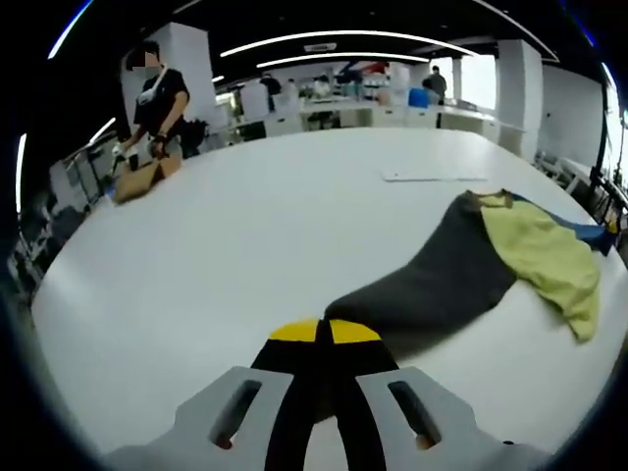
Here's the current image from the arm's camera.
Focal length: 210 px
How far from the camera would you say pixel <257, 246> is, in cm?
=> 29.7 centimetres.
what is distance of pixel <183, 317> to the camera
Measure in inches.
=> 8.2 inches.
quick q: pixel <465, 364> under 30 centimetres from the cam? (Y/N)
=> Y.
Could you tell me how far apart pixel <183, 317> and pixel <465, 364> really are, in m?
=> 0.323 metres.
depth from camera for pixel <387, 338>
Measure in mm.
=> 157 millimetres.
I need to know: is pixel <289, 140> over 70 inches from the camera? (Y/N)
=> N.
